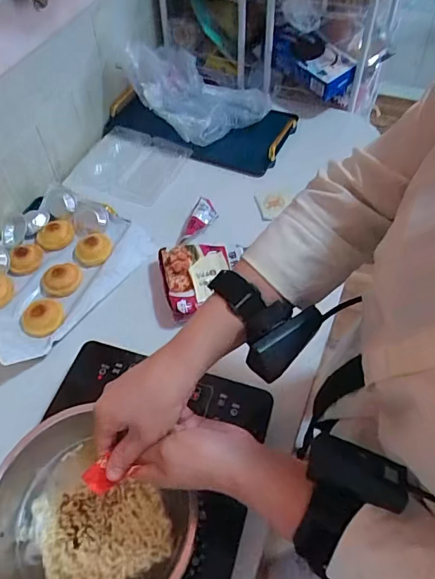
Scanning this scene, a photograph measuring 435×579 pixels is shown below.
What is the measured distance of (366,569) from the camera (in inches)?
13.76

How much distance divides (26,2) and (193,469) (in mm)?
728

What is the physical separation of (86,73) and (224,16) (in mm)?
405

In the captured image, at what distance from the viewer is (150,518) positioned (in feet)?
1.64

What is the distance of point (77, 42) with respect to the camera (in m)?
0.87

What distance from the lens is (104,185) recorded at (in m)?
0.94

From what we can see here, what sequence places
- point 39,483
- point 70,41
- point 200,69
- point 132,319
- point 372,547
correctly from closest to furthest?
point 372,547, point 39,483, point 132,319, point 70,41, point 200,69

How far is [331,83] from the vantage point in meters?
0.96

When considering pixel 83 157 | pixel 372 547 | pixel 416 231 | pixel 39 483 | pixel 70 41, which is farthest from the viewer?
pixel 83 157

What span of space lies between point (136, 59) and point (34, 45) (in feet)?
0.72

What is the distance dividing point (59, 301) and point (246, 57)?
75.3 cm

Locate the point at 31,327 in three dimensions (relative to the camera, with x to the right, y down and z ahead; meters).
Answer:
(-0.292, 0.059, 0.716)

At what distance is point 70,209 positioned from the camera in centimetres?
84.5

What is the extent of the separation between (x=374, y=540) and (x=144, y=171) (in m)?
0.78

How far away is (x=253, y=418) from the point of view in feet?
1.97

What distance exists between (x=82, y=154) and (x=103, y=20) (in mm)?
285

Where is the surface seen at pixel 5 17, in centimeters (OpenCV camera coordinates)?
(-32.2, -41.3, 66.8)

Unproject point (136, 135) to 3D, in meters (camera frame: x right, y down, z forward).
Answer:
(-0.177, -0.336, 0.982)

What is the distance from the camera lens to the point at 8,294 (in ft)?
2.50

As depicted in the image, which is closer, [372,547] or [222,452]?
[372,547]

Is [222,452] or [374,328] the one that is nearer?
[374,328]

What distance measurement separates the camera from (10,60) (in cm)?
73.2

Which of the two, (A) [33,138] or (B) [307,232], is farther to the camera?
(A) [33,138]
